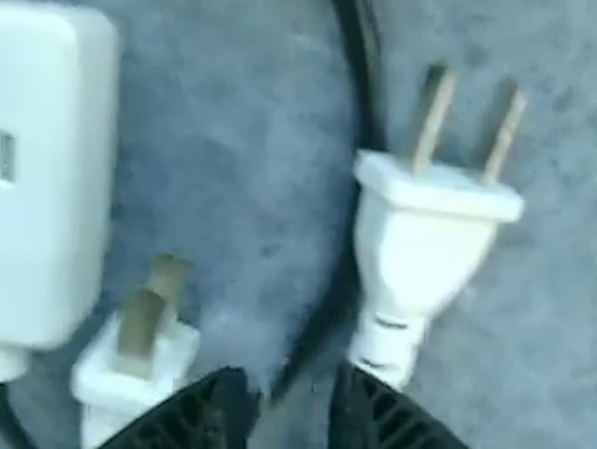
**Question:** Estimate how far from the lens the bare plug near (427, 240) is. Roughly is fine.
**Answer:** About 4 inches

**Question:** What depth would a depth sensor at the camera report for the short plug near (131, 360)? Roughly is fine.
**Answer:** About 5 inches

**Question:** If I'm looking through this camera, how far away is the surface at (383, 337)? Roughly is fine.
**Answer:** About 5 inches

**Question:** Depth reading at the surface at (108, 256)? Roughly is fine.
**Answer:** About 5 inches

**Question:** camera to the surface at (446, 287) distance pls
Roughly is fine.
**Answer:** About 5 inches

